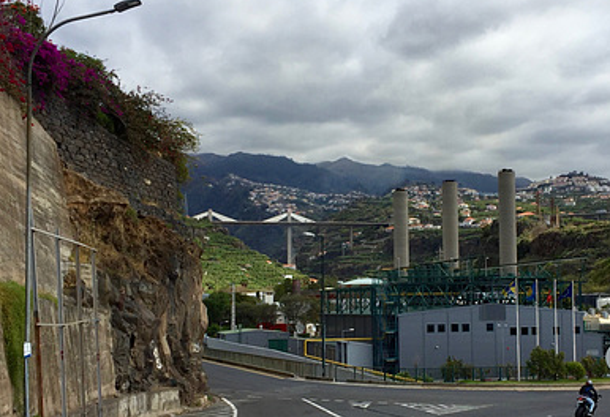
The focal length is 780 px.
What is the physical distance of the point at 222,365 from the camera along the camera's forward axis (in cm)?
6286

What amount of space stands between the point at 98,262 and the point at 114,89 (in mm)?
8710

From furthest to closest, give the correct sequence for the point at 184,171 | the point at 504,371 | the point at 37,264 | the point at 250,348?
the point at 250,348
the point at 504,371
the point at 184,171
the point at 37,264

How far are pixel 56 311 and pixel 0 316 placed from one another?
11.6 ft

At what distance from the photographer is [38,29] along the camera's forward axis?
28089mm

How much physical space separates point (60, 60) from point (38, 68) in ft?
3.33

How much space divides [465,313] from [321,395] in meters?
30.3

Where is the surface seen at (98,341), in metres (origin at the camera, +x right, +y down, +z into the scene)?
(-5.65, 3.68, 21.86)

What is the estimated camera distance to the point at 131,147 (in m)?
31.4

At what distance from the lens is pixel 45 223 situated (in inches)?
850

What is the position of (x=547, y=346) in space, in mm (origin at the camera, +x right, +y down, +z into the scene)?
(21030, 11992, 65945)

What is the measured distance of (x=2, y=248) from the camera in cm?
1701

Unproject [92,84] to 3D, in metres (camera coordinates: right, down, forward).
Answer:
(-7.42, -4.34, 28.22)

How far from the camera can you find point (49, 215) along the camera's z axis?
2239 centimetres

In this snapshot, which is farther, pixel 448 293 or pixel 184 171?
pixel 448 293

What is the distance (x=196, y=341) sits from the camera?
113ft

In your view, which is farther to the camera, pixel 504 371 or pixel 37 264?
pixel 504 371

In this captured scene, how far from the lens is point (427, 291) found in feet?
249

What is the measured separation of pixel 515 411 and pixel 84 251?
52.6ft

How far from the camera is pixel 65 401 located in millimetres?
17342

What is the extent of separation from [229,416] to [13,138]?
13118 mm

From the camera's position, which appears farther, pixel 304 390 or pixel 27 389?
pixel 304 390

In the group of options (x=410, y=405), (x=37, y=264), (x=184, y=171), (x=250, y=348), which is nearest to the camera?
(x=37, y=264)
